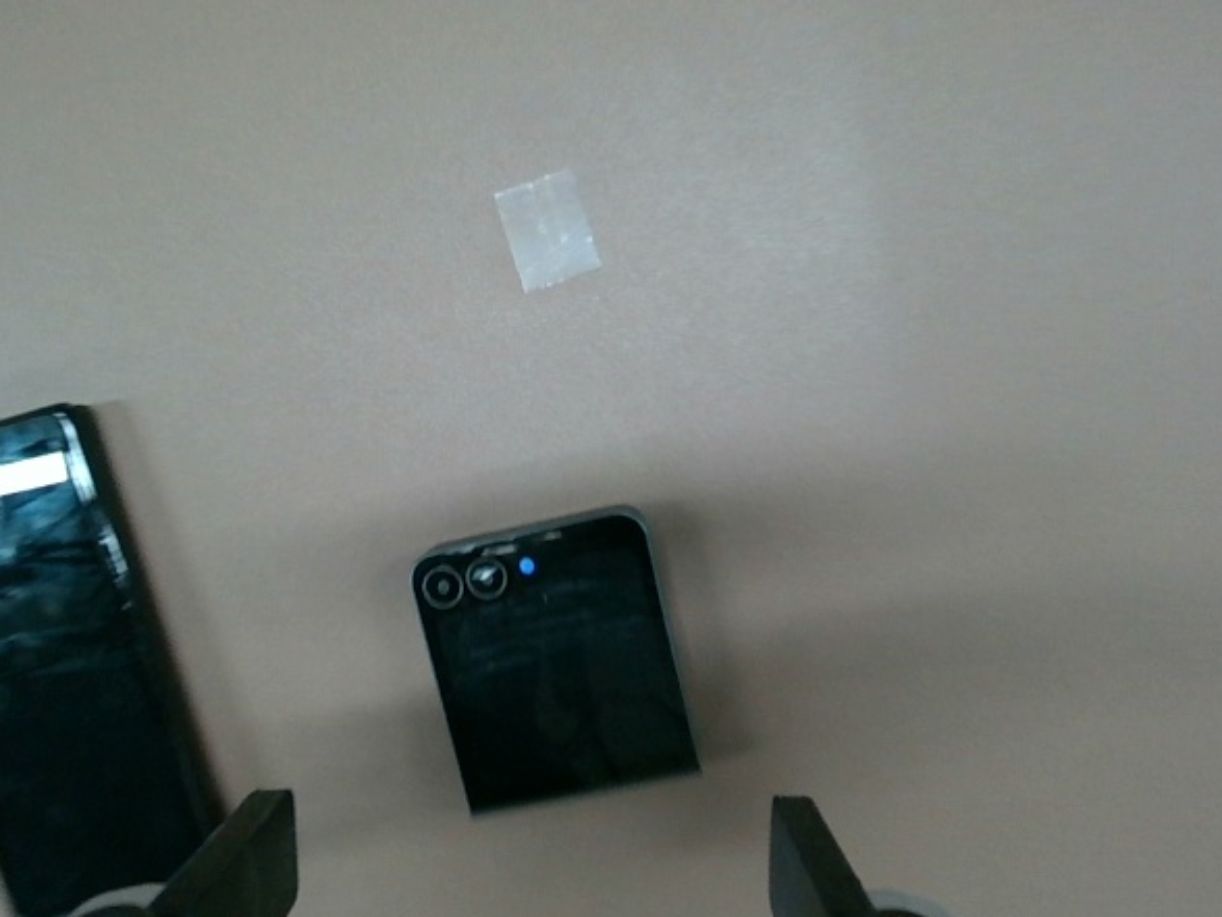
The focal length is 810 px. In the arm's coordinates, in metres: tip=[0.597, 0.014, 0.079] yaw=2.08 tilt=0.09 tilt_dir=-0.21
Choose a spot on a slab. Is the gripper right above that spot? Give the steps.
Slab: pixel (52, 666)
Going straight down, the gripper lands at: (565, 683)
Error right in the picture: about -0.159 m
Error up in the picture: about 0.004 m
Picture right, in the arm's axes = (cos(yaw), sin(yaw)) = (cos(2.08), sin(2.08)) = (-0.487, 0.873)
Picture up, in the arm's axes = (-sin(yaw), cos(yaw)) = (-0.873, -0.487)
Move = error right * picture right + error up * picture up = -0.159 * (-0.487, 0.873) + 0.004 * (-0.873, -0.487) = (0.074, -0.141) m
Target = tip + move = (0.597, 0.014) + (0.074, -0.141) = (0.671, -0.127) m
Length of the move = sqrt(0.074^2 + (-0.141)^2) = 0.159 m
Lined up (within 0.02 m)? 0.159 >= 0.02, so no
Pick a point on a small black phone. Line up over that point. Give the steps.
Small black phone: pixel (560, 666)
Going straight down, the gripper lands at: (565, 683)
Error right in the picture: about -0.002 m
Error up in the picture: about 0.005 m
Picture right, in the arm's axes = (cos(yaw), sin(yaw)) = (cos(2.08), sin(2.08)) = (-0.487, 0.873)
Picture up, in the arm's axes = (-sin(yaw), cos(yaw)) = (-0.873, -0.487)
Move = error right * picture right + error up * picture up = -0.002 * (-0.487, 0.873) + 0.005 * (-0.873, -0.487) = (-0.003, -0.004) m
Target = tip + move = (0.597, 0.014) + (-0.003, -0.004) = (0.594, 0.010) m
Length of the move = sqrt((-0.003)^2 + (-0.004)^2) = 0.005 m
Already lined up (within 0.02 m)? 0.005 < 0.02, so yes
